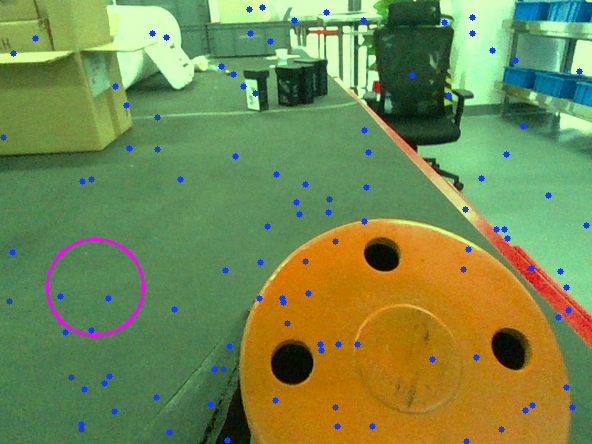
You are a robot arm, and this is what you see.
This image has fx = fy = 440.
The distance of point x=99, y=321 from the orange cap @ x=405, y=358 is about 54.8 centimetres.
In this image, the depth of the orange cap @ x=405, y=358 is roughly 6.6 centimetres.
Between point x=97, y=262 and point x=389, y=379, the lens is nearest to point x=389, y=379.
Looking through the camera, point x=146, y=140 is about 123.9 centimetres away.
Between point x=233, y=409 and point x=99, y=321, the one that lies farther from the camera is point x=99, y=321.
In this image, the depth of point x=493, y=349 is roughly 6.8 centimetres.
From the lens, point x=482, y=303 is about 6.7 centimetres away.
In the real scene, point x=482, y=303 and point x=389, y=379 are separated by 1.8 centimetres, point to point.
